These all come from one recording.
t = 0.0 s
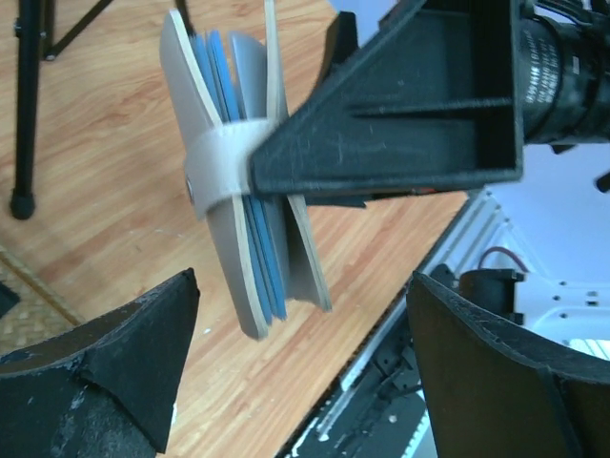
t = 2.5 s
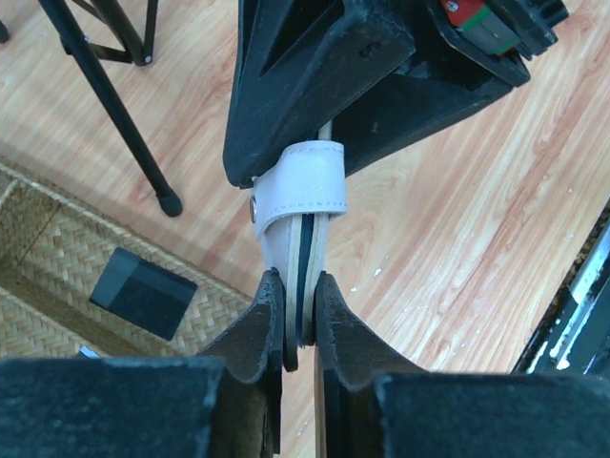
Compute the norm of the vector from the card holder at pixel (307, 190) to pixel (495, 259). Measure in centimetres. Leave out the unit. 29.4
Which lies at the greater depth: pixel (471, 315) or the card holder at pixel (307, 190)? pixel (471, 315)
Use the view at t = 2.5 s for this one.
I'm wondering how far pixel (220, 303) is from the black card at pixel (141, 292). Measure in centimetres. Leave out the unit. 7.1
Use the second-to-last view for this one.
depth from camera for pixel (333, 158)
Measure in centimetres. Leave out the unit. 12.2
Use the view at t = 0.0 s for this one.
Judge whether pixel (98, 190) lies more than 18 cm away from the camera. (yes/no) Yes.
